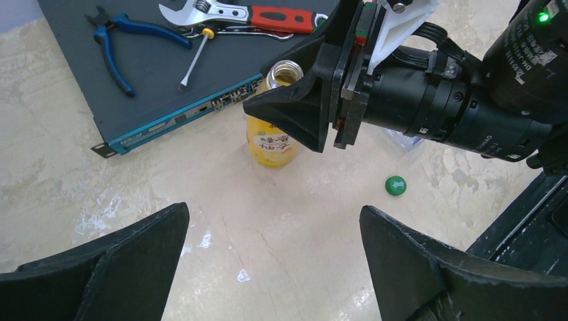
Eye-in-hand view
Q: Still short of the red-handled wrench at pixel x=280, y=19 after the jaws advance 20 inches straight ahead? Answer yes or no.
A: no
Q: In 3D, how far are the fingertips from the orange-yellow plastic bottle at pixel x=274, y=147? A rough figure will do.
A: 8 inches
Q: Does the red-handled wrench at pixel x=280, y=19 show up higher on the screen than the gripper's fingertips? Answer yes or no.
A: yes
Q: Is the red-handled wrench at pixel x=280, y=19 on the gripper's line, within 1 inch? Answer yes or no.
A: no
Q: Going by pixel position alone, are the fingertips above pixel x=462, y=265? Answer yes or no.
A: yes
